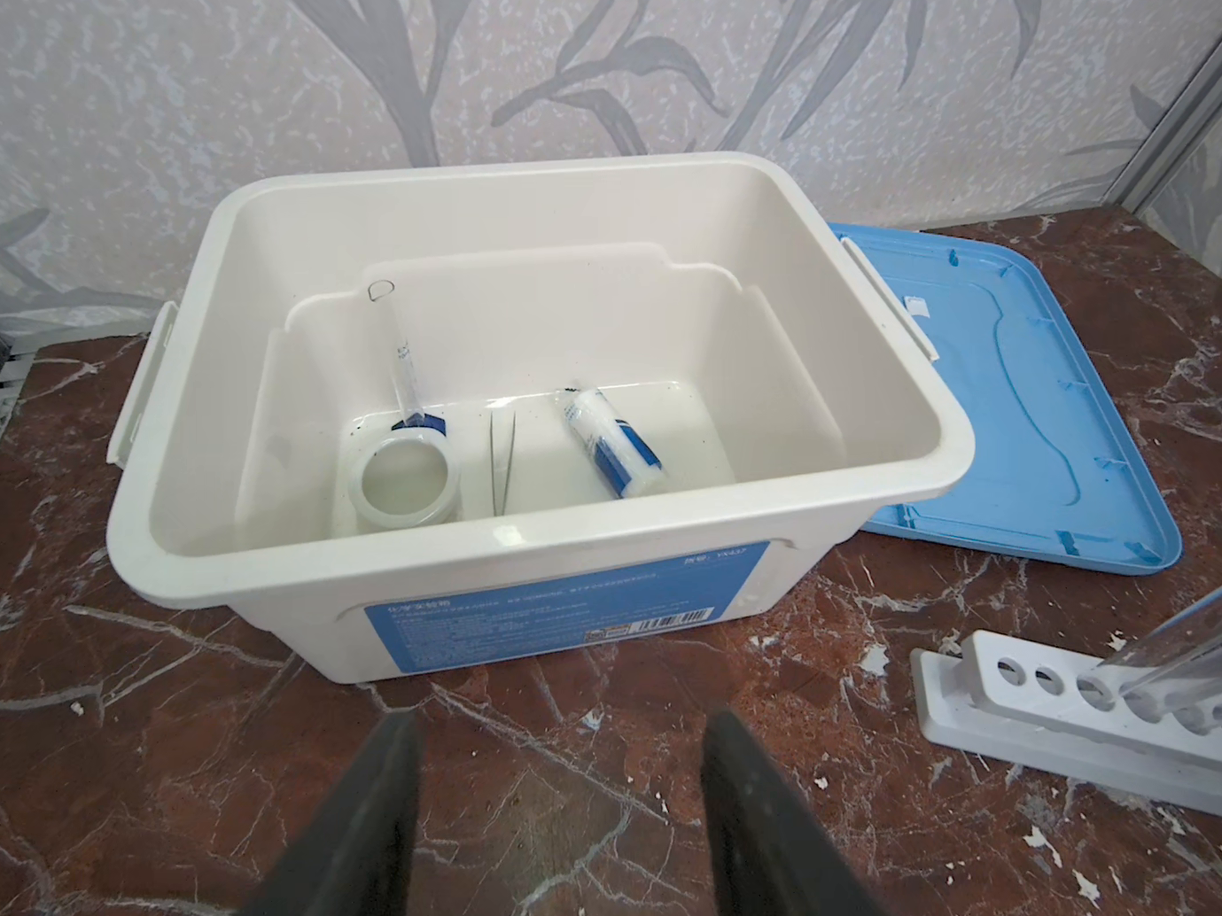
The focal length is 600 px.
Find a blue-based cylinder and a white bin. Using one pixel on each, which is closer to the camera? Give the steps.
Blue-based cylinder: pixel (399, 356), depth ≈ 41.9 cm
White bin: pixel (634, 539), depth ≈ 21.3 cm
Compare the depths: 21.3 < 41.9
Answer: white bin
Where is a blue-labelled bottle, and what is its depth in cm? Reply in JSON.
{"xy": [611, 440], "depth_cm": 40.6}
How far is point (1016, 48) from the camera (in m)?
0.57
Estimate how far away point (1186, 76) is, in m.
0.64
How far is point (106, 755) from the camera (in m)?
0.31
